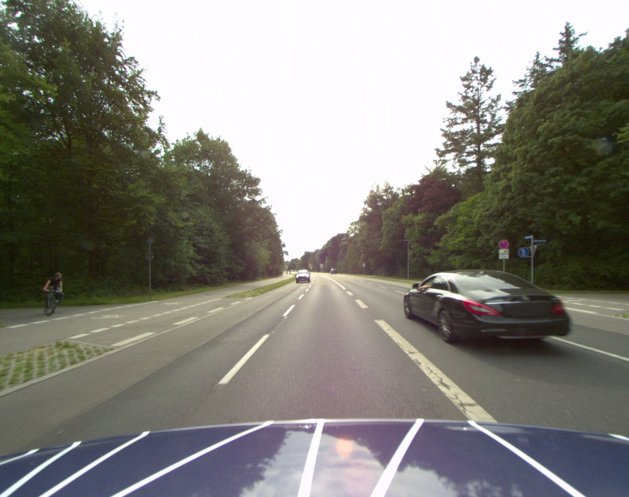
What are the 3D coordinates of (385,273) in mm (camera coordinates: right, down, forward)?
(14689, 5174, 59317)

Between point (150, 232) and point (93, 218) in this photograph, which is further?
point (93, 218)

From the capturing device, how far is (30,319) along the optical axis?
37.0 ft

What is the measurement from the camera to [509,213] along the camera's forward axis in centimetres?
2046

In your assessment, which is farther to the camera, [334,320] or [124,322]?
[124,322]

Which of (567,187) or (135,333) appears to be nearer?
(135,333)

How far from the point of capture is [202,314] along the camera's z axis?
1198 cm

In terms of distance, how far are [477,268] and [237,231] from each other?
3347 cm

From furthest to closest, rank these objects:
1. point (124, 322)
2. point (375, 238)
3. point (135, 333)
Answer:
point (375, 238) → point (124, 322) → point (135, 333)

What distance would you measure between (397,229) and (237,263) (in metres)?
25.0

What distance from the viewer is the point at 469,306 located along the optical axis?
511 centimetres

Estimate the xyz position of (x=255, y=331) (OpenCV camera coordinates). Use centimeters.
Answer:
(-165, 236, 810)

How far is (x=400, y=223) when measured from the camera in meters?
43.1

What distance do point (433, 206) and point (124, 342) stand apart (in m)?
34.3

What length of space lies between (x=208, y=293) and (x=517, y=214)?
2457 cm

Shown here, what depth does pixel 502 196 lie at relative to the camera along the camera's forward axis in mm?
20568

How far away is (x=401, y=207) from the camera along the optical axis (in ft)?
147

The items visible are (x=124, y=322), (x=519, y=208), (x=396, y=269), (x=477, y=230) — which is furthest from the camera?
(x=396, y=269)

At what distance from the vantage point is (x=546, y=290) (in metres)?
4.14

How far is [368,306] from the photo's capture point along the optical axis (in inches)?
488

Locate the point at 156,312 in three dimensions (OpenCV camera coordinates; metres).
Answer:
(-6.70, 2.77, 12.41)

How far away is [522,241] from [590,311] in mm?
20272

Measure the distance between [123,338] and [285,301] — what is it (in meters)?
8.69
